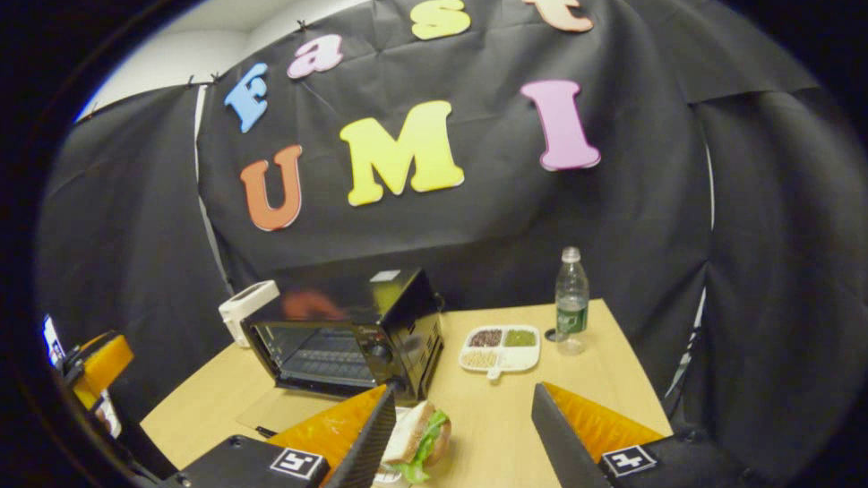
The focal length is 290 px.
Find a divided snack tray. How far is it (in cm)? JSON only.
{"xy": [501, 347], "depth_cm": 59.4}
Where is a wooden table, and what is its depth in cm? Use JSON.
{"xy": [502, 485], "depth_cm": 27.6}
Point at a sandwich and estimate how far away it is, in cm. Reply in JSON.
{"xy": [415, 442], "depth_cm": 25.6}
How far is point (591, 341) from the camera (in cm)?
57.0
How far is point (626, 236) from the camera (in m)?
0.730
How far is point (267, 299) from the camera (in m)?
0.808
